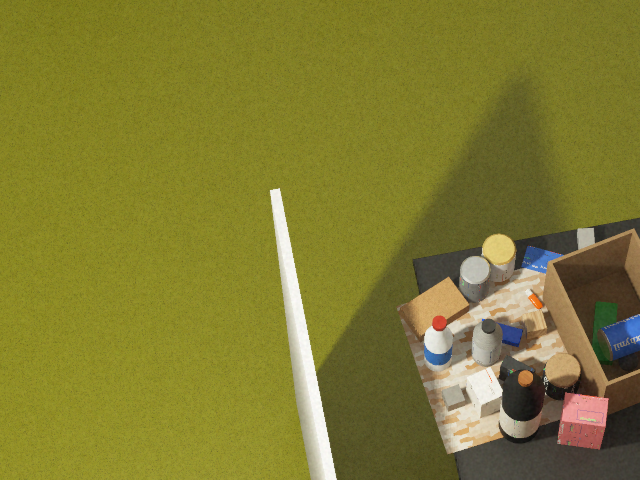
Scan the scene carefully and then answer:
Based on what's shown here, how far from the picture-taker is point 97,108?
6546 mm

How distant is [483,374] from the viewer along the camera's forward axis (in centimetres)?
520.8

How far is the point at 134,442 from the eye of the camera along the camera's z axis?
6189 millimetres

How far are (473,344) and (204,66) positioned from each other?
1639 millimetres

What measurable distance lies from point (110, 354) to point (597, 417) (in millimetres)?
1632

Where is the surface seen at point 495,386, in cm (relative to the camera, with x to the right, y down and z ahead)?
(37.4, 31.2, 519.7)

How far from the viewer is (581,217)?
6.385 metres

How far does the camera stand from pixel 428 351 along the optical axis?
17.124 ft

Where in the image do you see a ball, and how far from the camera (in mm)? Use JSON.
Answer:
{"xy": [628, 362], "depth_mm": 5262}

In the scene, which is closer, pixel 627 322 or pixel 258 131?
pixel 627 322

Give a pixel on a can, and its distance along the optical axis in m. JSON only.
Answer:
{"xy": [474, 279], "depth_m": 5.261}

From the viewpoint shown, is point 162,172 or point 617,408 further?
point 162,172

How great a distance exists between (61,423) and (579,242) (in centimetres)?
155.6

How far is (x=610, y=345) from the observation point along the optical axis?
521.6 cm

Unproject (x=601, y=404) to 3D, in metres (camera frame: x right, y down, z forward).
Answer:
(0.589, 0.344, 5.106)

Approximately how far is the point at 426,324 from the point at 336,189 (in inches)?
46.69

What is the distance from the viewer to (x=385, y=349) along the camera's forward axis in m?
6.263

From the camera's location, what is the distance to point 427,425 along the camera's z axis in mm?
6183
